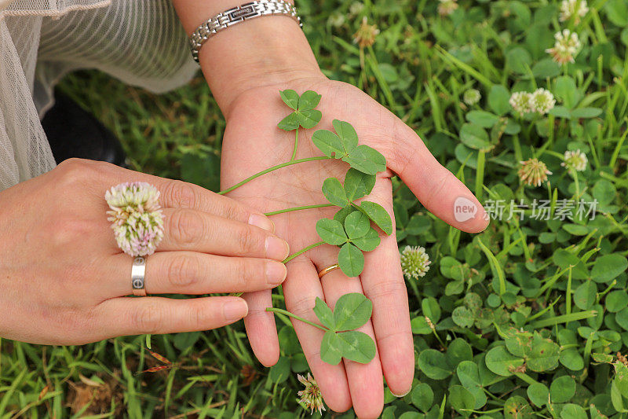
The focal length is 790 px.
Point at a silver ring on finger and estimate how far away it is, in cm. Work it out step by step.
Position in the image: (138, 276)
Edge pixels: (138, 295), (139, 256)
Size in pixels = sqrt((139 - 138)**2 + (295 - 256)**2) = 39 px
True size ~ 1.9 cm
Distance = focal length * true size / size in pixels = 790 * 1.9 / 39 = 38.5 cm
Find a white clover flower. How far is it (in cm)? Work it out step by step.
Position in the image: (135, 217)
Edge pixels: (127, 182), (144, 255)
Size in pixels = sqrt((144 - 127)**2 + (255 - 182)**2) = 75 px
True size ~ 3.6 cm
Distance = focal length * true size / size in pixels = 790 * 3.6 / 75 = 37.9 cm
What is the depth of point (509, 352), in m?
0.422
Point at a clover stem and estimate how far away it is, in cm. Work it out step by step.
Position in the image: (272, 170)
Edge pixels: (218, 192), (332, 157)
Size in pixels = sqrt((332 - 218)**2 + (192 - 157)**2) = 119 px
True size ~ 6.4 cm
Distance = focal length * true size / size in pixels = 790 * 6.4 / 119 = 42.5 cm
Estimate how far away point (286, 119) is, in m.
0.433
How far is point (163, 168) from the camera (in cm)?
56.8
